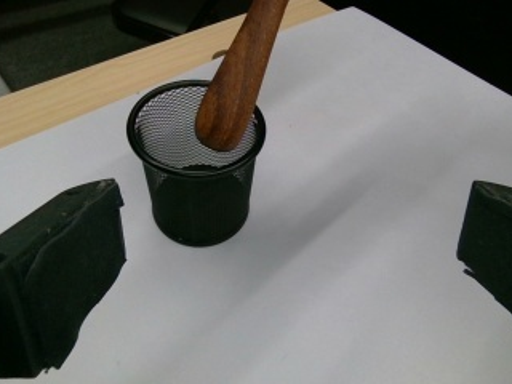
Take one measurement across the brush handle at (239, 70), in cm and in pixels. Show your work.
Physical size ≈ 2.2 cm
Endpoints: (222, 65), (261, 78)
Size in pixels = √((261 - 222)² + (78 - 65)²) = 41 px
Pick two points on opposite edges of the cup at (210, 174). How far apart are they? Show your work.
Physical size ≈ 12.4 cm
Endpoints: (180, 81), (230, 235)
Size in pixels = √((230 - 180)² + (235 - 81)²) = 162 px
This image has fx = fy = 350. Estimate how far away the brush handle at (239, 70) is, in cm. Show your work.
Depth = focal length · physical size / size in pixels = 350 · 2.2 / 41 = 18.8 cm
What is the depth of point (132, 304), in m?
0.250
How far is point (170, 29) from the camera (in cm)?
86.3
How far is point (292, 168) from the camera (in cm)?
34.5
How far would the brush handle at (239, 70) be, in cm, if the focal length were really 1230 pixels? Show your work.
Depth = focal length · physical size / size in pixels = 1230 · 2.2 / 41 = 66.0 cm
